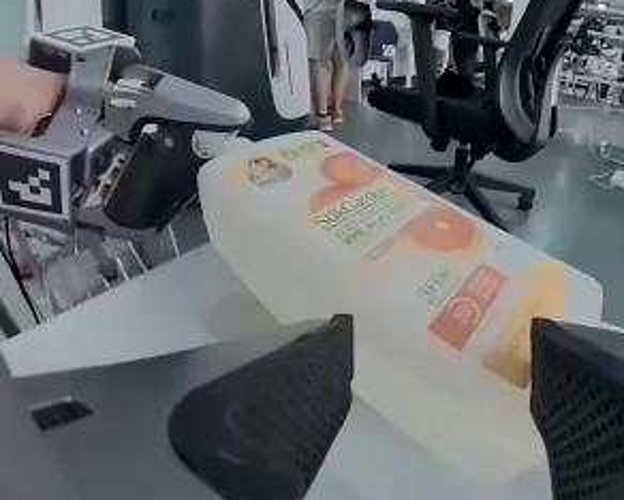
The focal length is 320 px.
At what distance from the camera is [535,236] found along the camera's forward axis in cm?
100.9

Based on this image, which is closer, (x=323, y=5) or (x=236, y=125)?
(x=236, y=125)

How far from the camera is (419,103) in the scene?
2.747 feet

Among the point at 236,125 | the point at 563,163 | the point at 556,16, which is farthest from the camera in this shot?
the point at 563,163

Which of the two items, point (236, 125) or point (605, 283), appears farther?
point (605, 283)

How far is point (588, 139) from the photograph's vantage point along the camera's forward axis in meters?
1.800

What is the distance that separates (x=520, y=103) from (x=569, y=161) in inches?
52.73

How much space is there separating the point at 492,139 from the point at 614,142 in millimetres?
2200

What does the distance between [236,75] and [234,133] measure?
1.080 m

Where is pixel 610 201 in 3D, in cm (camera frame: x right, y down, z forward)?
(140.0, -15.7, 110.1)

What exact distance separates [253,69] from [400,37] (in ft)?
9.046

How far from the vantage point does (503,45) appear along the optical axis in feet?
3.112

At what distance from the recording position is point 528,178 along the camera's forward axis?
137.4cm

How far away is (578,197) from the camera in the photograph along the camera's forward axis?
1.172m

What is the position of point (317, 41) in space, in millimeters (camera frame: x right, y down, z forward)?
(-43, -1260, 1771)

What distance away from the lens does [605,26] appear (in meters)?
2.796

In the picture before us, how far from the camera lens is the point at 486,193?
1287 millimetres

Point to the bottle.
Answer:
[385, 255]
